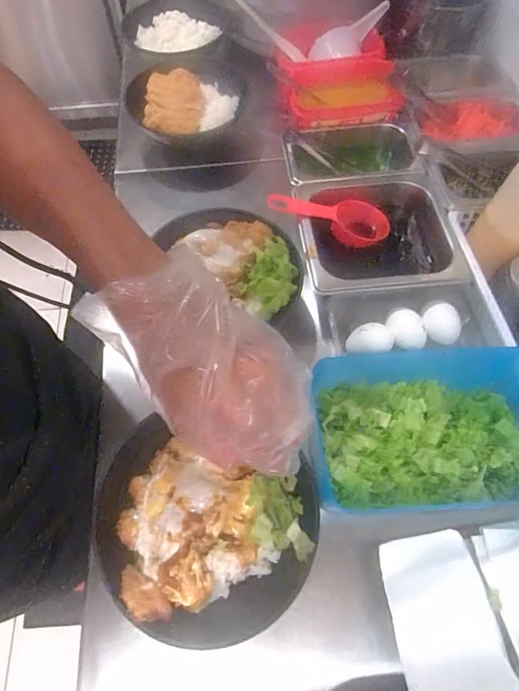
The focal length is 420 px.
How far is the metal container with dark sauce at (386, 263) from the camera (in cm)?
53.3
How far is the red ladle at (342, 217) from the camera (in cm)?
52.2
